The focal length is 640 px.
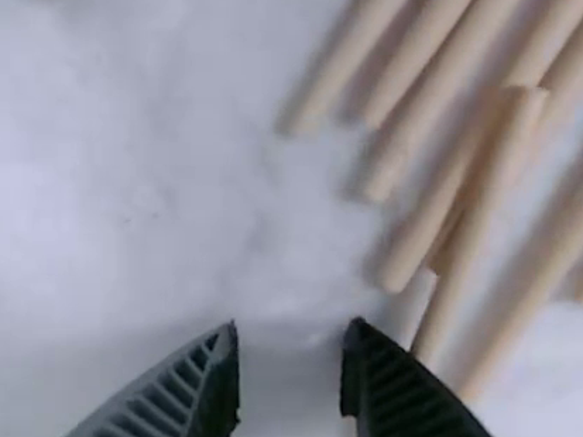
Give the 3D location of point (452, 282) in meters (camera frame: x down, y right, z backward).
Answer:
(0.012, 0.029, -0.117)

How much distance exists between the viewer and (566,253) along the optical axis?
114 millimetres

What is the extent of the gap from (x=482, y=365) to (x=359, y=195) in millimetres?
43

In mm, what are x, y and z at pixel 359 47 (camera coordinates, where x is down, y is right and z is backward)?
(-26, 10, -99)

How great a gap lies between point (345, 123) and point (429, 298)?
0.038 meters

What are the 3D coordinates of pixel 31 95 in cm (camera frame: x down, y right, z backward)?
(-2.0, -4.2, -10.4)

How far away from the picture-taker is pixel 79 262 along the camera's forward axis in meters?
0.117

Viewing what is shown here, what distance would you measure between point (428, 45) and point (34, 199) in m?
0.071

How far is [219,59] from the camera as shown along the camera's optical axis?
102mm

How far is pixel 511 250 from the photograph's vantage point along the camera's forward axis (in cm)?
11.8

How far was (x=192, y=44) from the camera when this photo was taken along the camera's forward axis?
10.1 cm

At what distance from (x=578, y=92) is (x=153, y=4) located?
69 mm

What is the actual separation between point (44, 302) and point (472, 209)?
80 mm

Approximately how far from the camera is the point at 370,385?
11.0cm

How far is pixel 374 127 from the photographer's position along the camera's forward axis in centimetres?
10.6

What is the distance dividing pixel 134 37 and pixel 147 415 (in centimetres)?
6.0

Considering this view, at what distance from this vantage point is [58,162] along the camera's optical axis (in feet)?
0.356

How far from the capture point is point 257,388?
0.130 metres
